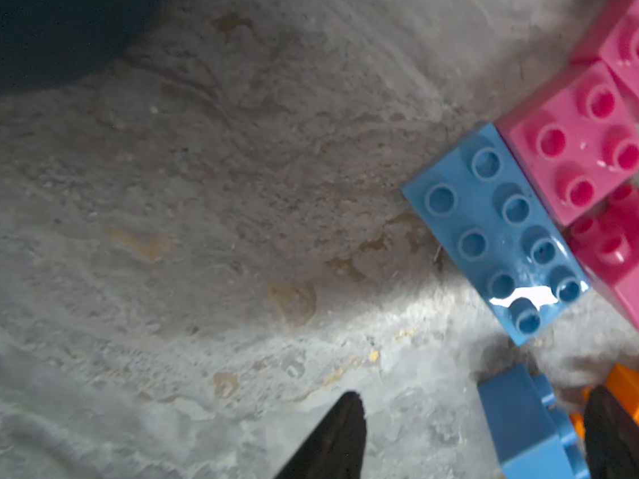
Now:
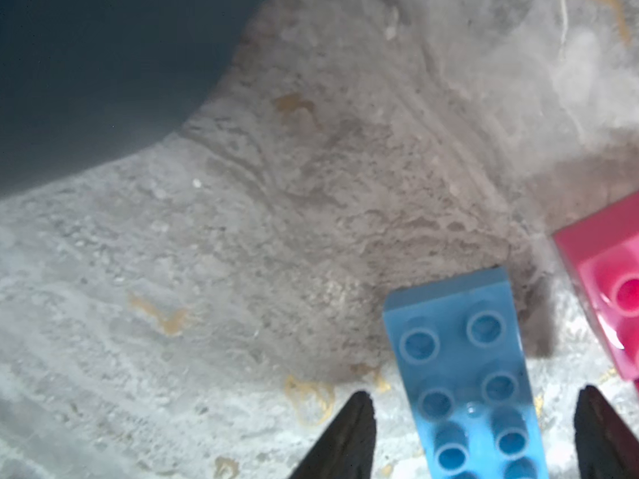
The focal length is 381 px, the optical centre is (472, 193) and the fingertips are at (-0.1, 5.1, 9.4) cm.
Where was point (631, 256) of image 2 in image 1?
[549, 115]
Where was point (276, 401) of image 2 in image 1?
[262, 308]
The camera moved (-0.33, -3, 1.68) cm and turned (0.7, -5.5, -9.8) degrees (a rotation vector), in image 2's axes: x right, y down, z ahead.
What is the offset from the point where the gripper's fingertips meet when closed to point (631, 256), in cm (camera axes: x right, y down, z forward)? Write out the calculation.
In image 1: (549, 115)
Lens distortion: small, but non-square pixels can throw off triangulation
Depth ≈ 8.3 cm
Right of the camera = (x - centre x) × depth / focal length = (631 - 472) × 8.3 / 381 = 3.5 cm
Down from the camera = (y - centre y) × depth / focal length = (256 - 193) × 8.3 / 381 = 1.4 cm
From the fingertips = (right, down, depth) - fingertips = (3.5, 1.4, 8.3) - (-0.1, 5.1, 9.4) = (3.6, -3.7, -1.1) cm
Would the fingertips close on that exact spot? no
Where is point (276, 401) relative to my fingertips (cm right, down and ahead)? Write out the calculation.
In image 1: (262, 308)
Lens distortion: small
With the camera's turn undone = (262, 308) rotated by (-0.7, 5.5, 9.8) degrees = (291, 275)
Disparity in y = 275 - 401 = -126 px
Pixels from centre = 275 - 193 = 82 px
Depth = (focal length × move down - pixels from centre × move ahead) / disparity = (381 × (-3) - 82 × 1.68) / (-126) = (-1143 - 137.76) / (-126) = -1280.76 / (-126) = 10.2 cm
Right of the camera ≈ -5.2 cm
Down from the camera ≈ 5.2 cm
From the fingertips = (right, down, depth) - fingertips = (-5.2, 5.2, 10.2) - (-0.1, 5.1, 9.4) = (-5.1, 0.1, 0.8) cm
Would the fingertips close on that exact spot? no
